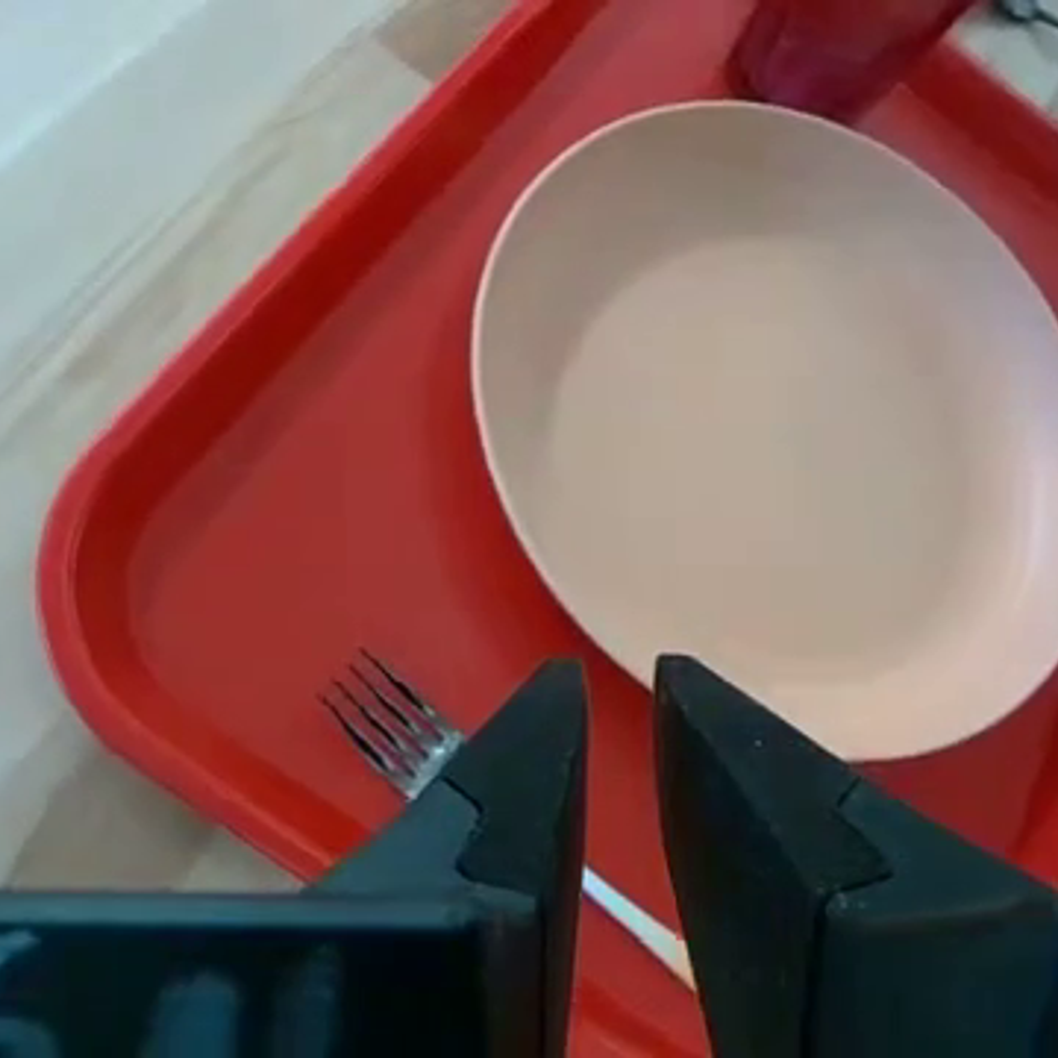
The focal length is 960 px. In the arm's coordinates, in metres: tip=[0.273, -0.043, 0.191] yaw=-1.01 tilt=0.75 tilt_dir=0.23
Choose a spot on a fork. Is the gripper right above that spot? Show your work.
Fork: pixel (401, 733)
Spot straight below the gripper: (384, 818)
Offset right in the picture ≈ 0.003 m
Offset up in the picture ≈ 0.025 m
Picture right, in the arm's axes = (cos(yaw), sin(yaw)) = (cos(-1.01), sin(-1.01)) = (0.532, -0.847)
Picture up, in the arm's axes = (-sin(yaw), cos(yaw)) = (0.847, 0.532)
Move = offset right * picture right + offset up * picture up = 0.003 * (0.532, -0.847) + 0.025 * (0.847, 0.532) = (0.023, 0.011) m
Target = tip + move = (0.273, -0.043) + (0.023, 0.011) = (0.296, -0.032) m
Distance to move = sqrt(0.023^2 + 0.011^2) = 0.025 m
Lined up (within 0.02 m)? 0.025 >= 0.02, so no
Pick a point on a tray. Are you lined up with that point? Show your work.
Tray: pixel (277, 530)
Spot straight below the gripper: (384, 818)
Offset right in the picture ≈ -0.040 m
Offset up in the picture ≈ 0.088 m
Picture right, in the arm's axes = (cos(yaw), sin(yaw)) = (cos(-1.01), sin(-1.01)) = (0.532, -0.847)
Picture up, in the arm's axes = (-sin(yaw), cos(yaw)) = (0.847, 0.532)
Move = offset right * picture right + offset up * picture up = -0.040 * (0.532, -0.847) + 0.088 * (0.847, 0.532) = (0.053, 0.081) m
Target = tip + move = (0.273, -0.043) + (0.053, 0.081) = (0.326, 0.038) m
Distance to move = sqrt(0.053^2 + 0.081^2) = 0.097 m
Lined up (within 0.02 m)? 0.097 >= 0.02, so no
